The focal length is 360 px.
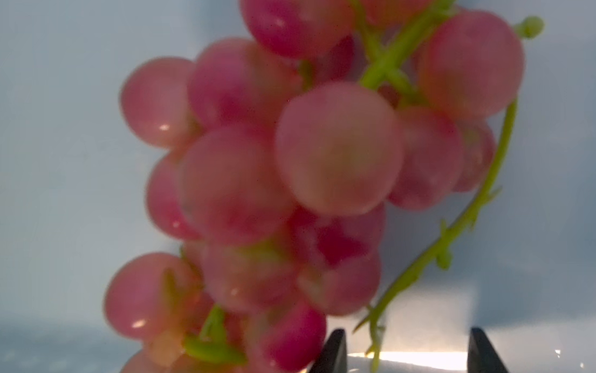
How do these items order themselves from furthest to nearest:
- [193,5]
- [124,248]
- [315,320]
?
1. [124,248]
2. [193,5]
3. [315,320]

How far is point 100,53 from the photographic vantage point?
0.374 feet

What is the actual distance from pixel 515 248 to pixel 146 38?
0.113 m

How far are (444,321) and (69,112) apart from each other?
12.0cm

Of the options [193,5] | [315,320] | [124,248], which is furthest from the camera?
[124,248]

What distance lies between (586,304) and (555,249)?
0.057 feet

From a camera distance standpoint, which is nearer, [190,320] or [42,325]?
[190,320]

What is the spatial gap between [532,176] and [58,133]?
0.133 m

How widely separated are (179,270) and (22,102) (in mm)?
74

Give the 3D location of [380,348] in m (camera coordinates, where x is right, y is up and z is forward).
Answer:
(0.025, -0.044, 0.108)

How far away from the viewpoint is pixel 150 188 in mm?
83

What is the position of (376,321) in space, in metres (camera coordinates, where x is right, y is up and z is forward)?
(0.024, -0.036, 0.106)

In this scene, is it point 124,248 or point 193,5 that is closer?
point 193,5

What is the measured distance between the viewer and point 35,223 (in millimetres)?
136

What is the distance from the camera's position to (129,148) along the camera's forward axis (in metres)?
0.118

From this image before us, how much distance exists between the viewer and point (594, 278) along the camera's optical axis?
83 mm

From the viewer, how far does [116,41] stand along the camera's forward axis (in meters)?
0.111

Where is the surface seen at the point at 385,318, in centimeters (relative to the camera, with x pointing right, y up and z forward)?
(2.6, -3.5, 10.5)

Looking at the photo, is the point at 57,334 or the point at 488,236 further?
the point at 57,334

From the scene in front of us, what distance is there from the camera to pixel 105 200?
12.6 cm

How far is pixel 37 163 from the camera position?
0.426ft

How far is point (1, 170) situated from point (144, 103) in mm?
79

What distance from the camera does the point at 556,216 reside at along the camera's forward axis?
82 millimetres
